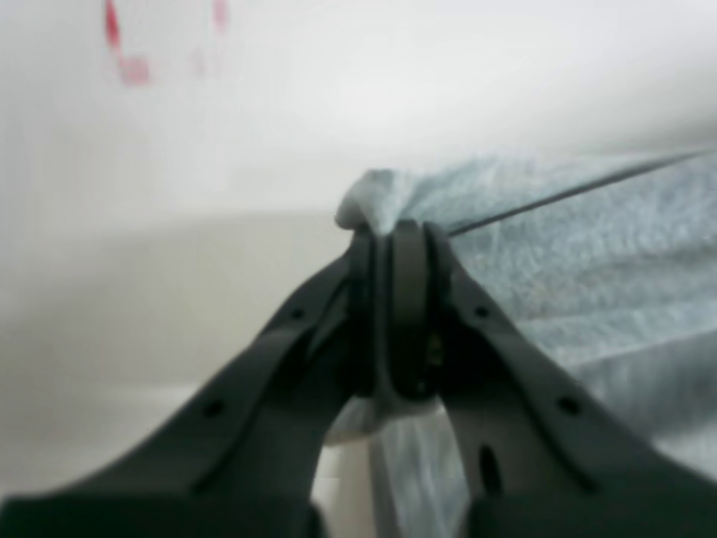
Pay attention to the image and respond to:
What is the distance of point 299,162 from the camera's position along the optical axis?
0.844 feet

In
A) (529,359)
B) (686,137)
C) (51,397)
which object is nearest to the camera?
(529,359)

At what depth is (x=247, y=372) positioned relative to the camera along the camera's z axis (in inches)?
2.75

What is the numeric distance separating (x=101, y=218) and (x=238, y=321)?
123mm

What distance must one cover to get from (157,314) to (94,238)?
7.1cm

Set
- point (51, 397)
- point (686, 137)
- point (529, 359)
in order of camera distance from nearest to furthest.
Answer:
point (529, 359), point (686, 137), point (51, 397)

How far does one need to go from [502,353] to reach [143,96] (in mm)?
314

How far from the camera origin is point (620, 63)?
216 mm

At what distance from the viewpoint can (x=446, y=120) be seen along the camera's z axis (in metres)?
0.237

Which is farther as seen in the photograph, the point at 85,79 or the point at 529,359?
the point at 85,79

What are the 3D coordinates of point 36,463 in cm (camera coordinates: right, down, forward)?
(-20.2, 12.3, 27.0)

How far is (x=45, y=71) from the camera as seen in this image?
319mm

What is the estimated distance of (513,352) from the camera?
71mm

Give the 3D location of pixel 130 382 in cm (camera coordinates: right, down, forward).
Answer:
(-14.0, 7.0, 26.2)

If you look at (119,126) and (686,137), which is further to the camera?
(119,126)

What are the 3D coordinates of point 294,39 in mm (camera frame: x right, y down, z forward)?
(-41, -151, 274)

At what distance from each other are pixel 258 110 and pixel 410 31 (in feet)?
0.358

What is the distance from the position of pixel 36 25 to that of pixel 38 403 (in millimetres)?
280

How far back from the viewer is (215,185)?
269 mm

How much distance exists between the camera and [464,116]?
0.235 metres

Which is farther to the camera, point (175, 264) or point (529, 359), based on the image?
point (175, 264)

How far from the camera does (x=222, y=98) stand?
280 mm

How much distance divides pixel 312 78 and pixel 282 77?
2.1 centimetres
